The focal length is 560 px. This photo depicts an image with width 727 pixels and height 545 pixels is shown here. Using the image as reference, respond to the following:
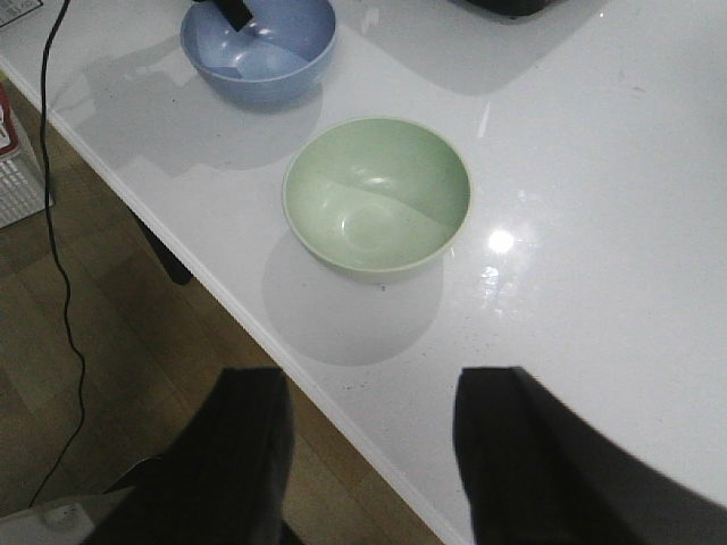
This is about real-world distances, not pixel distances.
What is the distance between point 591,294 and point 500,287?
0.215 ft

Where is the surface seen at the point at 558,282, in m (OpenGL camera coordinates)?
(0.148, -0.017, -0.418)

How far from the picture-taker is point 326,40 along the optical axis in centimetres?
50.1

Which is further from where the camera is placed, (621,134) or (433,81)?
(433,81)

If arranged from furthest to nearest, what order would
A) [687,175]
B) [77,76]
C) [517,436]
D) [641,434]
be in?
[77,76]
[687,175]
[641,434]
[517,436]

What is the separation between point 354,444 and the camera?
1.190ft

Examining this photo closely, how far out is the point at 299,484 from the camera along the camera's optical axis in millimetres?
1058

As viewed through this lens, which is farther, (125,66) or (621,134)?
(125,66)

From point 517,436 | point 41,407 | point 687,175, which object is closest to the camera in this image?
point 517,436

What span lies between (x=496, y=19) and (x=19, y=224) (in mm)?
1285

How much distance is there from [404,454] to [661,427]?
0.167 m

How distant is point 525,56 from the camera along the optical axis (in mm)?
538

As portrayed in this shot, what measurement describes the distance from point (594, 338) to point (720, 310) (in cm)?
9.6

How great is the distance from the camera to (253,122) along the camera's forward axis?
1.650 feet

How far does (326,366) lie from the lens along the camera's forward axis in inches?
15.31

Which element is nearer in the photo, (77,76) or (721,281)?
(721,281)

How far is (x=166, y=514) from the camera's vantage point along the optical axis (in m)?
0.073

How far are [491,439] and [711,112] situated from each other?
0.527m

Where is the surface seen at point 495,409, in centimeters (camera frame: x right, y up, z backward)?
(2.3, -2.6, -9.6)

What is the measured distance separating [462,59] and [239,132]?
8.80 inches

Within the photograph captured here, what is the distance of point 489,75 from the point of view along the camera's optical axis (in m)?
0.527

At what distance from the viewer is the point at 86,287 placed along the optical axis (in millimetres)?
1302

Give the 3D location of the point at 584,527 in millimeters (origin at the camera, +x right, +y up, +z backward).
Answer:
(29, -34, -72)
